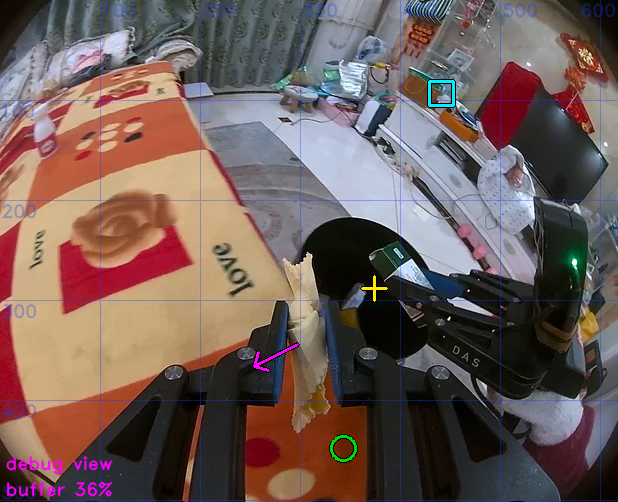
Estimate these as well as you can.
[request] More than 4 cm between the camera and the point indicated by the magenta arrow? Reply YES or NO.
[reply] YES
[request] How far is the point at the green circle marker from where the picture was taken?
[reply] 15.0 cm
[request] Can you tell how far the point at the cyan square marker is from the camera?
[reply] 112.8 cm
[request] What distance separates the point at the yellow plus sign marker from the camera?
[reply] 40.2 cm
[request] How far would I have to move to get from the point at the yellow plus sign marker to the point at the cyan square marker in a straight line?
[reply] 154.5 cm
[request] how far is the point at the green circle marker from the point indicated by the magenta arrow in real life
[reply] 15.7 cm
